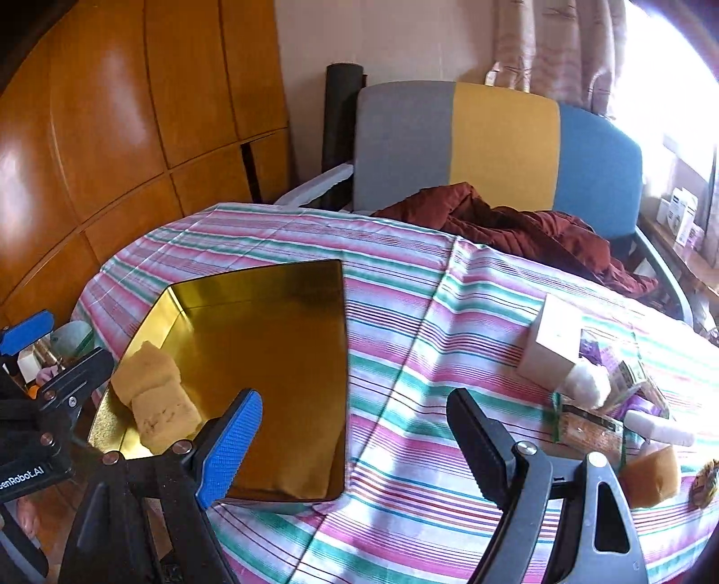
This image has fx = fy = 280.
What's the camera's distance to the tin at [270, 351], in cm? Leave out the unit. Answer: 31.3
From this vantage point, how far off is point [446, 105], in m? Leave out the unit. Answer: 0.713
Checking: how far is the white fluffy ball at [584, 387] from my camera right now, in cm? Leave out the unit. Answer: 19.0
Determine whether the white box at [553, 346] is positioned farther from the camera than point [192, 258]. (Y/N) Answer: N
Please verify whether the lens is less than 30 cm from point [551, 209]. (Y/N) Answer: N
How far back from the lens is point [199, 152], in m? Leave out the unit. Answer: 0.824
